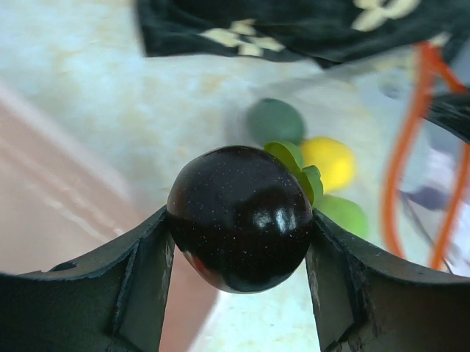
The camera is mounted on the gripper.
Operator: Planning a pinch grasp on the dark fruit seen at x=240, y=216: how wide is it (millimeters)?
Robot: 56 mm.
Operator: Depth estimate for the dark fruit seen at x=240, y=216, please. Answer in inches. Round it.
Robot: 4 in.
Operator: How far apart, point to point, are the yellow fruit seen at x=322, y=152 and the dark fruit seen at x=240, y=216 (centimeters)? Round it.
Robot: 25 cm.
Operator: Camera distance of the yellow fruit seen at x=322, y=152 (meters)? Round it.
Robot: 0.33 m.
